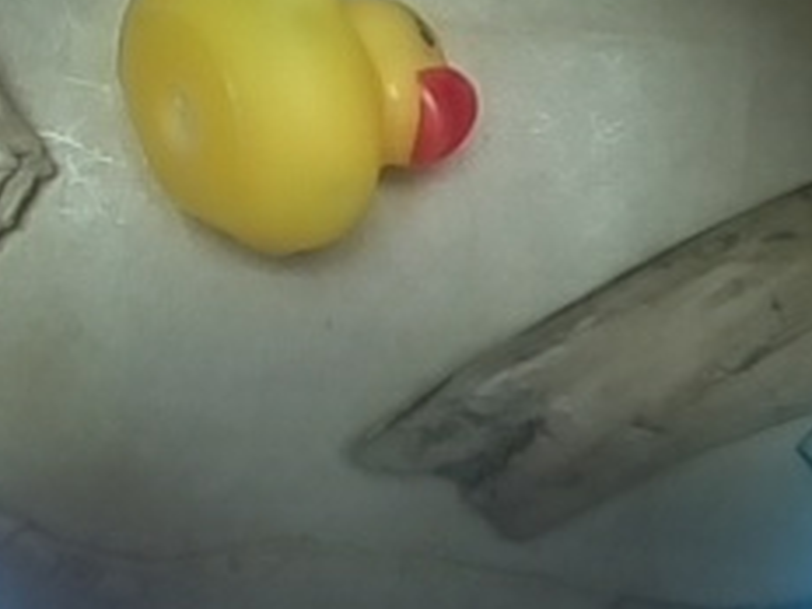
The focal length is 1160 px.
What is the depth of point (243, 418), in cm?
12.6
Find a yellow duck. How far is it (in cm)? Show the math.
Position in the image: (278, 89)
Opposite edges: (154, 175), (386, 0)
Size in the image = sqrt((386 - 154)**2 + (175 - 0)**2) = 291 px
Actual size ~ 2.9 cm
Depth = focal length * actual size / size in the image = 1160 * 2.9 / 291 = 11.6 cm
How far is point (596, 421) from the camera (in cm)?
12.6
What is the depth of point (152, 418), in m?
0.126
